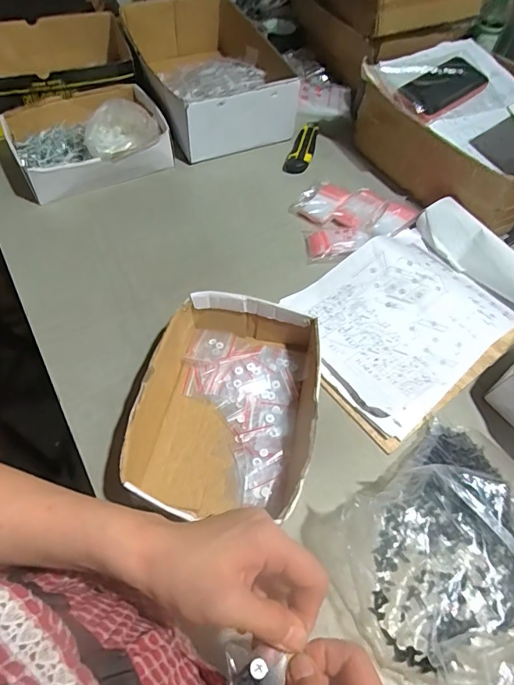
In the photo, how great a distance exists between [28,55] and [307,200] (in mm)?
659

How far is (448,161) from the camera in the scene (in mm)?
648

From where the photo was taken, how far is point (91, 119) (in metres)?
0.708

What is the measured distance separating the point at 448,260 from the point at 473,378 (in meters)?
0.188

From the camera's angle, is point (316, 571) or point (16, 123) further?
point (16, 123)

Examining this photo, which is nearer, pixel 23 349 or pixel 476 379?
pixel 476 379

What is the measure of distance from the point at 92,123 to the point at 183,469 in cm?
57.3

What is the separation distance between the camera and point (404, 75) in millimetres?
673

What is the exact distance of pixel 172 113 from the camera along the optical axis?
694 millimetres

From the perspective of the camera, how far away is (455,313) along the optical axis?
0.575m

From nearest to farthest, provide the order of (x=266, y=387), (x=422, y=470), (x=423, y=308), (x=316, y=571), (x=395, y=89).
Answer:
(x=316, y=571)
(x=422, y=470)
(x=266, y=387)
(x=423, y=308)
(x=395, y=89)

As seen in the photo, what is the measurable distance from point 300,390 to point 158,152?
44.5 cm

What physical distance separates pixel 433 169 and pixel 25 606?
0.716 meters

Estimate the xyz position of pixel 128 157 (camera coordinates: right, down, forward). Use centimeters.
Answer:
(-19.6, -28.3, 67.2)

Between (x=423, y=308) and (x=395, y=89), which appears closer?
(x=423, y=308)

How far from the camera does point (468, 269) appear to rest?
24.73 inches

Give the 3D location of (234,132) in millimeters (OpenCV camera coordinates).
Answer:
(-37, -347, 726)

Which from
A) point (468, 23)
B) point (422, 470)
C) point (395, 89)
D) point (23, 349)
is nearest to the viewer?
point (422, 470)

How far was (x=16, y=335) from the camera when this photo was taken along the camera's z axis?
1.309 metres

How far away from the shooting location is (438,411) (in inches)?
20.70

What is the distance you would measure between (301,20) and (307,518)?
92.5 centimetres

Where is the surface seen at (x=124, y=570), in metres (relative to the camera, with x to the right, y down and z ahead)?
(-0.085, 0.147, 0.283)

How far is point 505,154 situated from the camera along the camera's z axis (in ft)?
2.203
